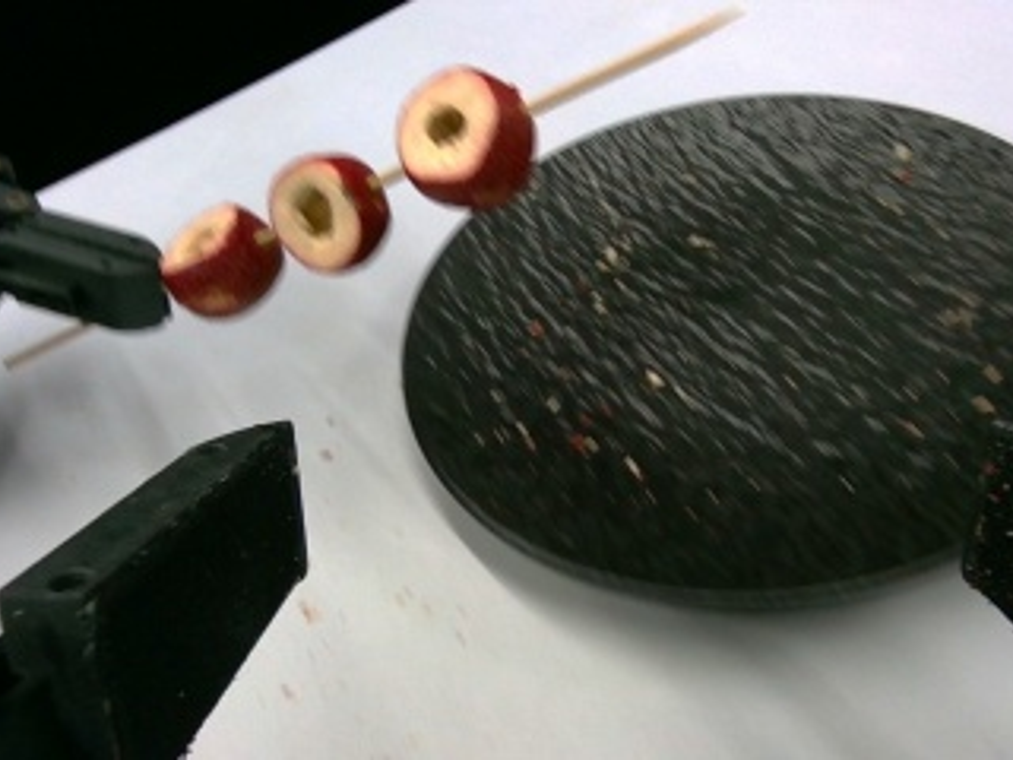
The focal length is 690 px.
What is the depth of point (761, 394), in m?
0.196
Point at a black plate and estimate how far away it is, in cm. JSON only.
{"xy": [786, 283], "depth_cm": 22.1}
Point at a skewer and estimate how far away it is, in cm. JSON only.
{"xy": [679, 39], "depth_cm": 36.6}
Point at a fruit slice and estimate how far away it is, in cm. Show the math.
Position in the image: (441, 163)
Opposite edges: (465, 68), (465, 204)
Size in pixels = 204 - 68 = 136 px
Actual size ≈ 3.2 cm
Distance = focal length · actual size / size in pixels = 690 · 3.2 / 136 = 16.2 cm
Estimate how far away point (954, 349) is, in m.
0.185
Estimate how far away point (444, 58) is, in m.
0.417
